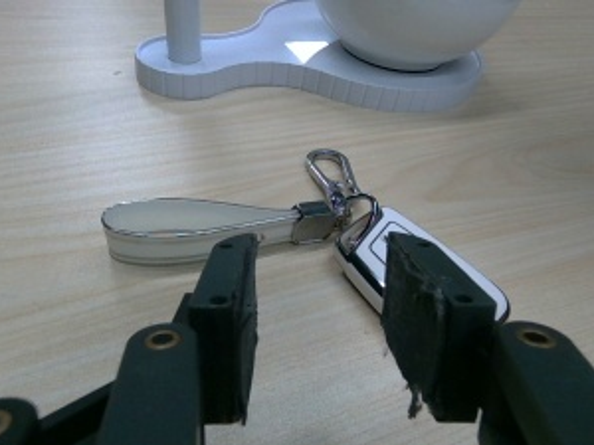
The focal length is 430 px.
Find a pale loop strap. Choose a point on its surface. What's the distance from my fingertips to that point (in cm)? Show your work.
Where the fingertips would meet: pixel (323, 266), depth ~ 11.4 cm
Pale loop strap: pixel (165, 232), depth ~ 15.5 cm
Forward = object depth - fingertip depth = 15.5 - 11.4 = 4.1 cm
Right of the fingertips ~ -5.3 cm
Down from the fingertips ~ -0.9 cm
Distance = sqrt(forward**2 + right**2 + down**2) = sqrt(4.1**2 + (-5.3)**2 + (-0.9)**2) = 6.8 cm
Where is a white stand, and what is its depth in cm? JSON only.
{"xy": [288, 54], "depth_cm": 27.2}
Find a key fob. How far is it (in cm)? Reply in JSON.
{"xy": [361, 244], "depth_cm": 16.4}
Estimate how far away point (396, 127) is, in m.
0.257
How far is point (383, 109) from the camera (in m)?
0.267
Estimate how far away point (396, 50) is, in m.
0.258
